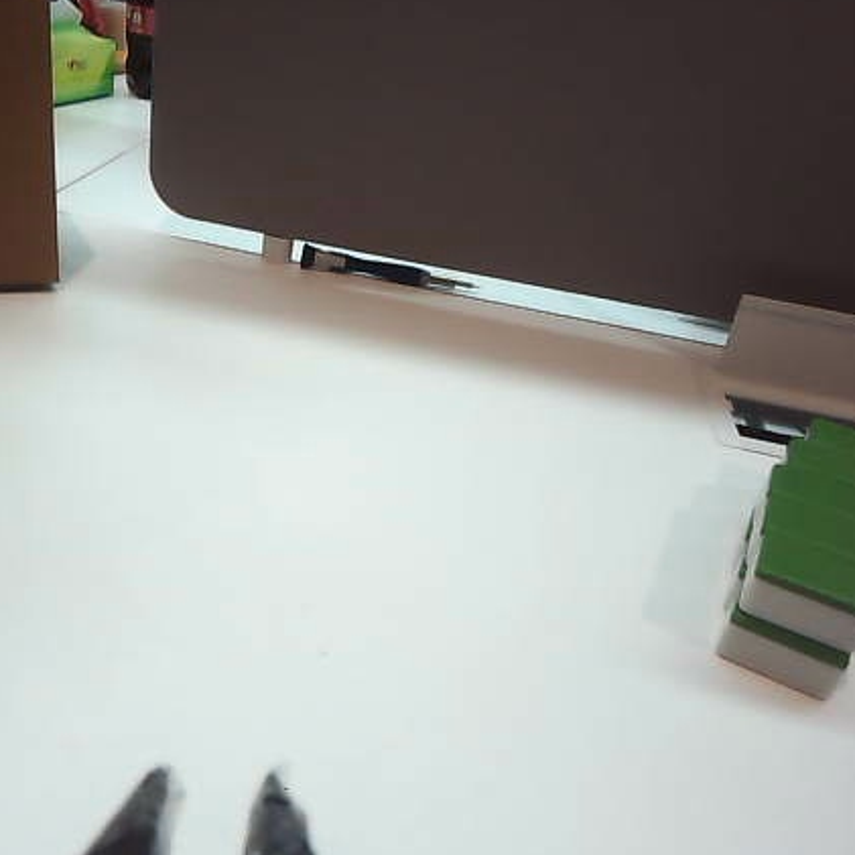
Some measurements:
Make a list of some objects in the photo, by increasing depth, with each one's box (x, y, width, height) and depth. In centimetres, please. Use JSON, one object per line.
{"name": "black plastic object", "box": [301, 244, 174, 46], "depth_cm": 70.2}
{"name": "green tissue pack", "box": [51, 20, 65, 86], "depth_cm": 108.0}

